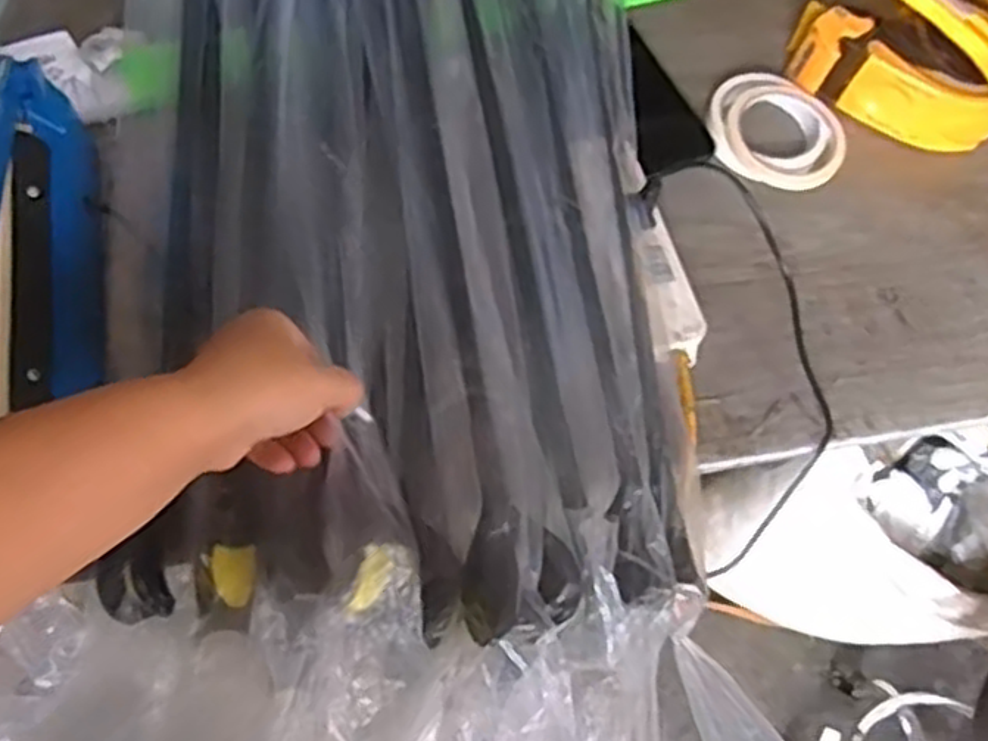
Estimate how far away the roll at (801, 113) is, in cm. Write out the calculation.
Edges: (708, 130), (844, 131)
True span ≈ 10.6 cm
Span in the image = √((844 − 708)² + (131 − 130)²) = 136 px
Focal length ≈ 940 px
Distance from the camera = focal length × true span ÷ span in the image = 940 × 10.6 ÷ 136 = 73.3 cm
